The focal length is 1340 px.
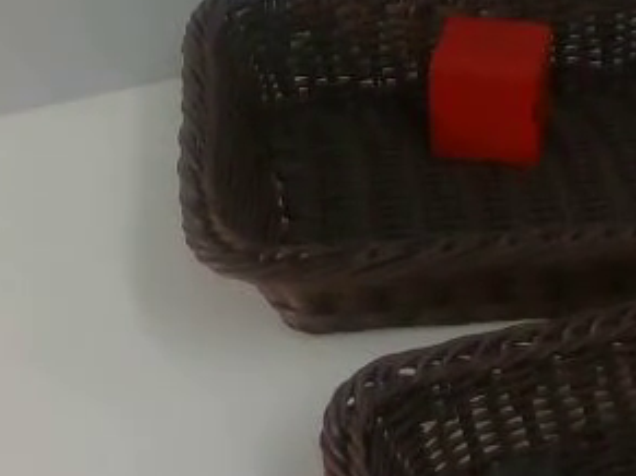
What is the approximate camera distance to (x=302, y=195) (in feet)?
1.996

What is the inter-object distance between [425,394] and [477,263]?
0.057 meters

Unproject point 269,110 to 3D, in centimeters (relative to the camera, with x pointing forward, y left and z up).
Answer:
(64.6, 2.3, 6.1)

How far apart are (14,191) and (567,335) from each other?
0.289m

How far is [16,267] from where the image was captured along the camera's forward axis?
61.2 cm

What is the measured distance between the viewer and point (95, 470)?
53.4 centimetres

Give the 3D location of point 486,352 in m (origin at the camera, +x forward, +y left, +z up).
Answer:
(0.484, -0.061, -0.042)

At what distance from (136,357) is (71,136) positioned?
0.149 metres

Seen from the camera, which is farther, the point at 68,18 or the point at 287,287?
the point at 68,18

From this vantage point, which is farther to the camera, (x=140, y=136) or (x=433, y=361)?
(x=140, y=136)

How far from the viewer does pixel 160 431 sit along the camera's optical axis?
1.790ft

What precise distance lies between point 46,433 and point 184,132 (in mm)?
132

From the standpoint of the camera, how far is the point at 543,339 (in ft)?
1.594

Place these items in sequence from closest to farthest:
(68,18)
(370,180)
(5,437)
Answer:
(5,437) < (370,180) < (68,18)

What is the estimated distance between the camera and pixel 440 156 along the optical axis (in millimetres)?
621

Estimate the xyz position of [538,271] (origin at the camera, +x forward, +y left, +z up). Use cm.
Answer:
(52.1, -8.6, -1.3)

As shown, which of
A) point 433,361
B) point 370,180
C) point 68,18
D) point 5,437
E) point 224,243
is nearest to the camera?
point 433,361

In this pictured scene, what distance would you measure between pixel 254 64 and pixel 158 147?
0.066m

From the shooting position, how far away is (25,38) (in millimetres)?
654

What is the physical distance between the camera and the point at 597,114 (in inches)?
25.19

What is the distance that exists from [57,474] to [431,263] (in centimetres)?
16.6

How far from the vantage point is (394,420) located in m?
0.478

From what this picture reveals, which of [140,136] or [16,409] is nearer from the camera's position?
[16,409]
